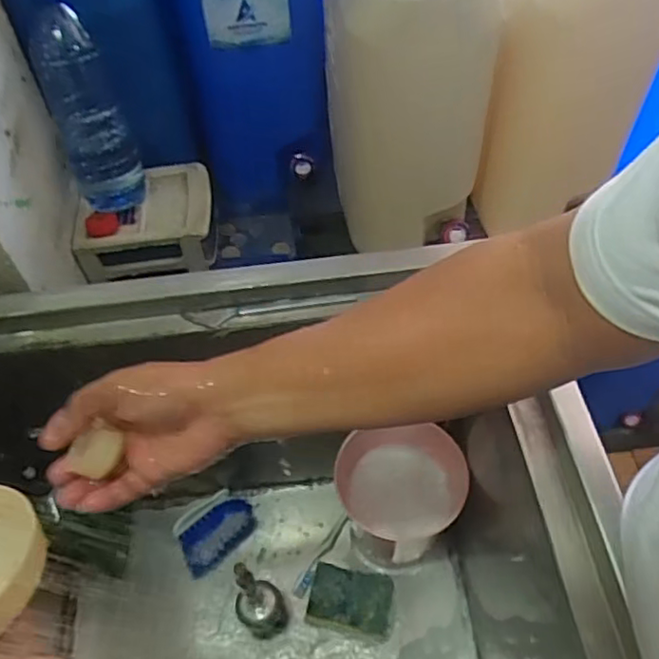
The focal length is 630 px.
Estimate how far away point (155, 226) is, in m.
0.771
